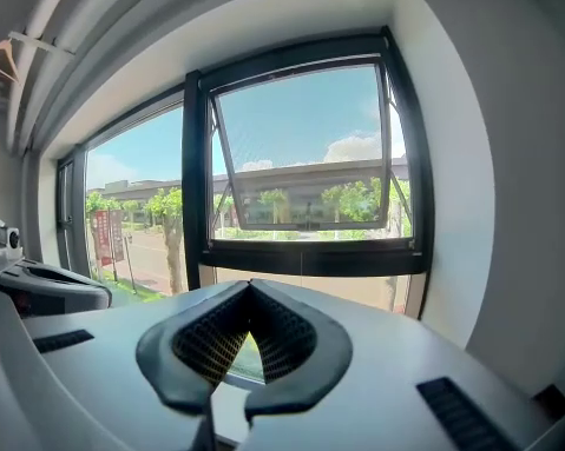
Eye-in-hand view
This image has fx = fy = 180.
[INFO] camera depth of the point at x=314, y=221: 73.3 cm
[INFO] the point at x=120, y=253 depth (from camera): 104.4 cm
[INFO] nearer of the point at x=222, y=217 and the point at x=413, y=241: the point at x=413, y=241
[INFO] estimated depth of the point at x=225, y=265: 73.1 cm
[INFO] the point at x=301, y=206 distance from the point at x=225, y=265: 40.0 cm
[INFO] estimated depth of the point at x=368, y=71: 56.8 cm
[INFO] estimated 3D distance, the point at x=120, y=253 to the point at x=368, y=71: 190.4 cm
